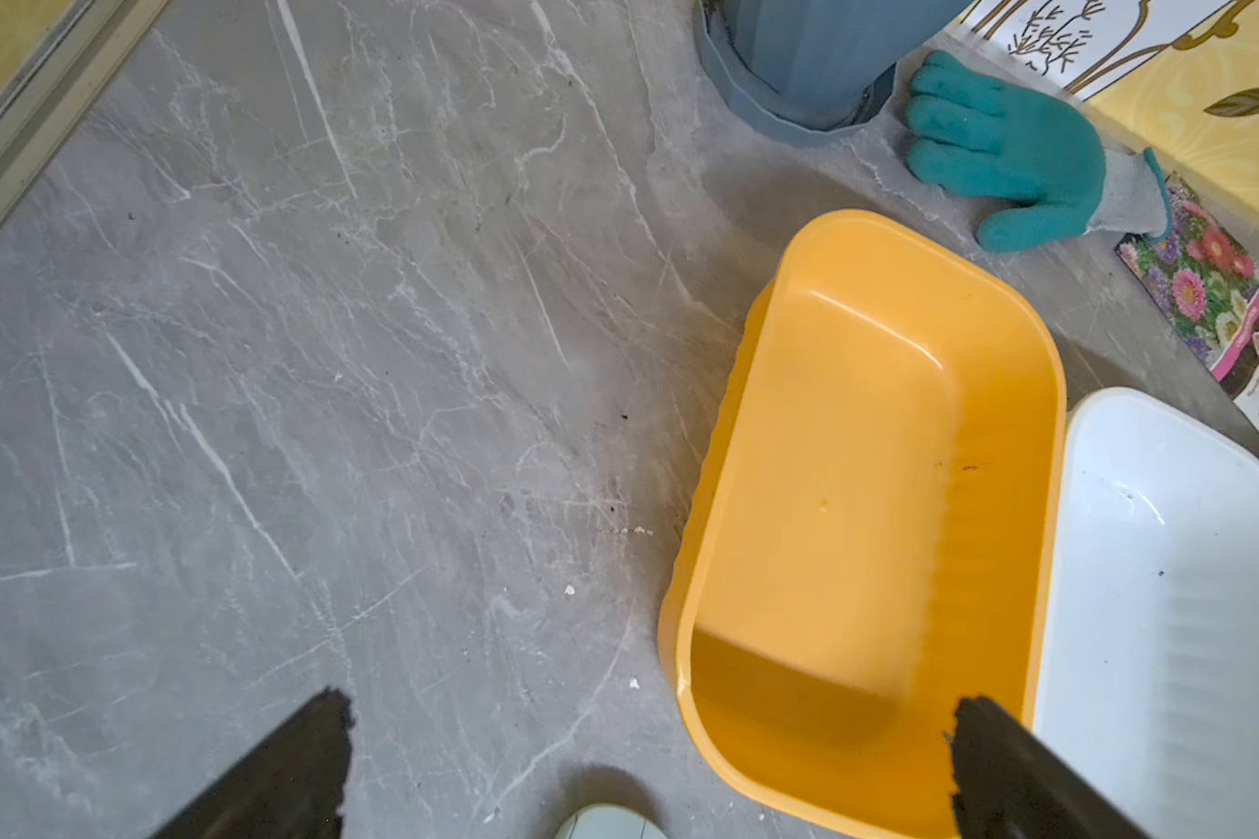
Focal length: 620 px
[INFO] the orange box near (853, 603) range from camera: 32cm
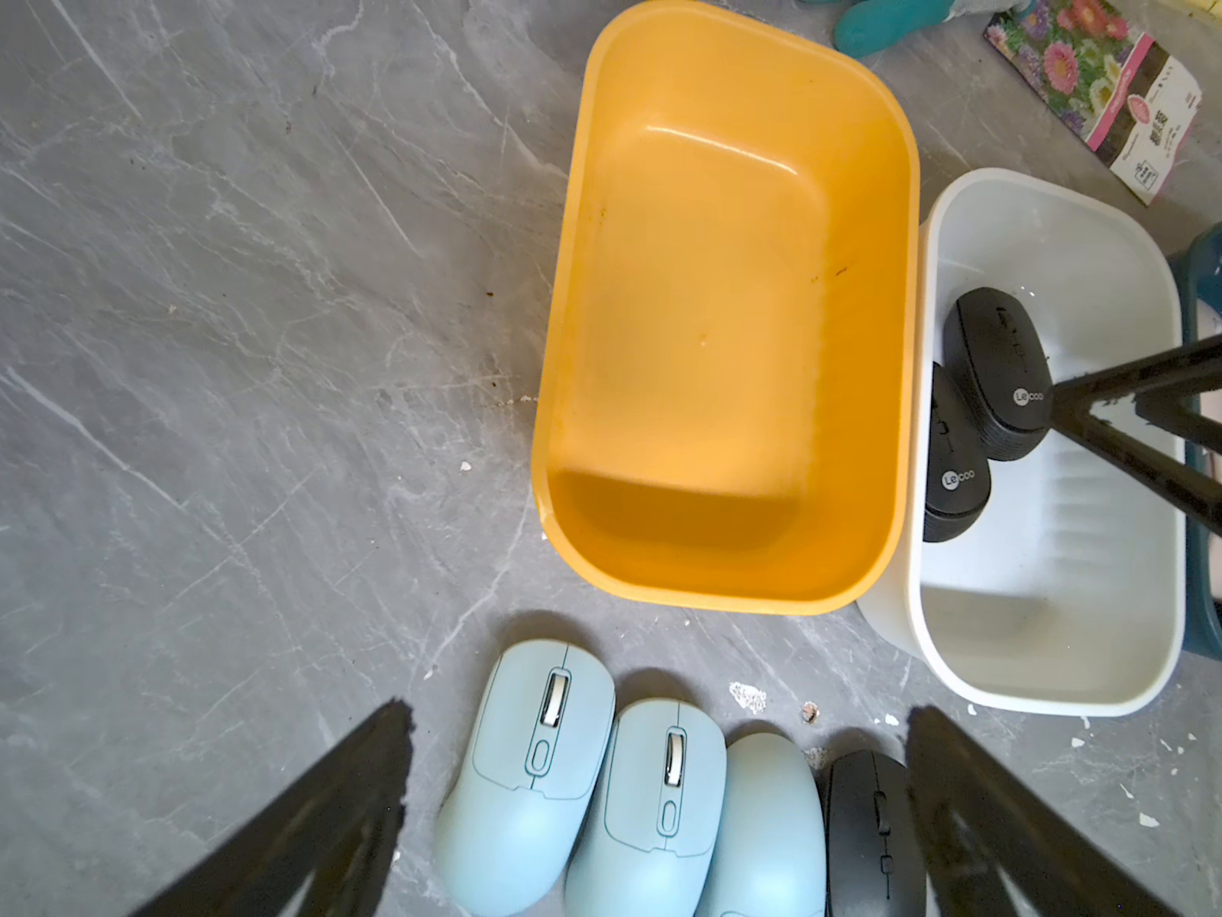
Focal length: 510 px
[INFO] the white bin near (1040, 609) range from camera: 30cm
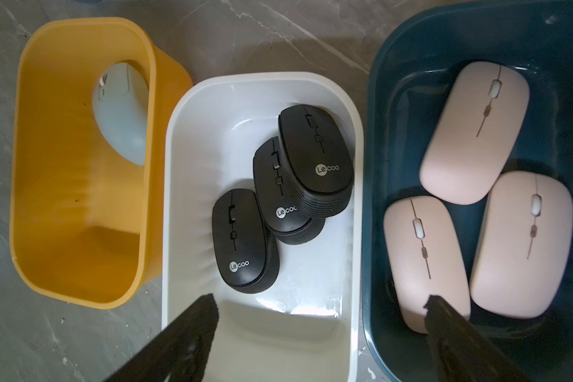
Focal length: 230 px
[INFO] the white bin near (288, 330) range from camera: 24cm
